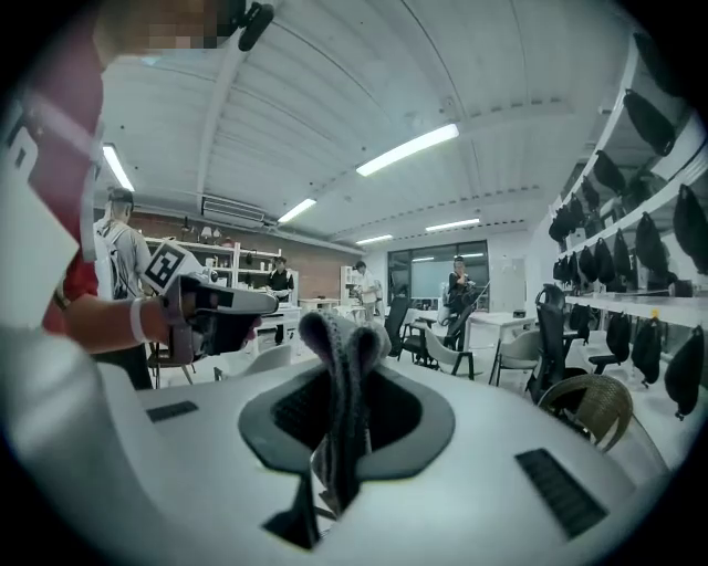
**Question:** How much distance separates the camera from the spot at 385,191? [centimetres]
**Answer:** About 290.1 centimetres.

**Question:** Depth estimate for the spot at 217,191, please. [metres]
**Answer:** About 2.499 metres.

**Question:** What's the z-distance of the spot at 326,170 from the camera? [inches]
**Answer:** About 91.4 inches.

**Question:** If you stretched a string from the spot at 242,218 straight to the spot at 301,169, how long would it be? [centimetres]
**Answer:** About 195.7 centimetres.

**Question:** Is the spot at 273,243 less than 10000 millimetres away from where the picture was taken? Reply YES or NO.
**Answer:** YES.

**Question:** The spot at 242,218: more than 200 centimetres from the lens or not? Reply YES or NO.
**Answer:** YES.

